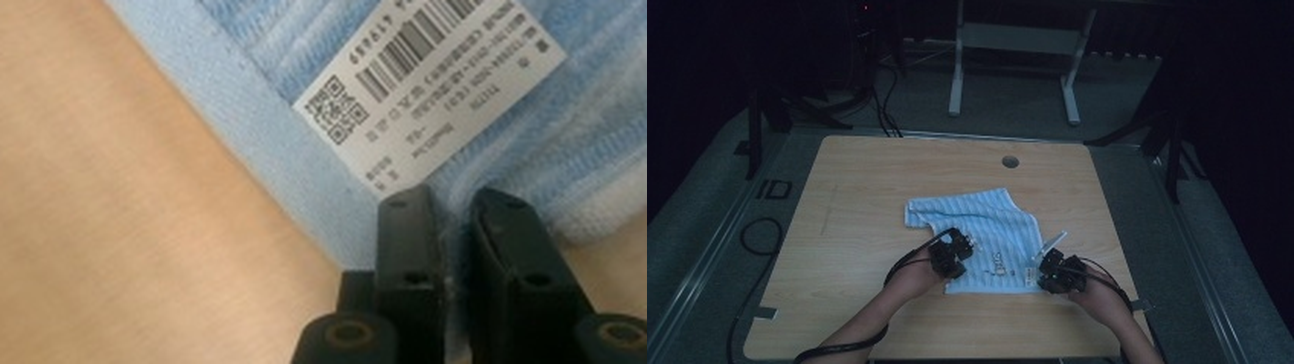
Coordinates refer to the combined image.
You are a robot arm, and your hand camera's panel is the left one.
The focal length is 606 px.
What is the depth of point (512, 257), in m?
0.082
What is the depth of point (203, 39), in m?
0.099
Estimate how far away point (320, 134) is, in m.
0.098
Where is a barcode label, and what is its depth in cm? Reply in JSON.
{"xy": [428, 70], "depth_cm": 9.8}
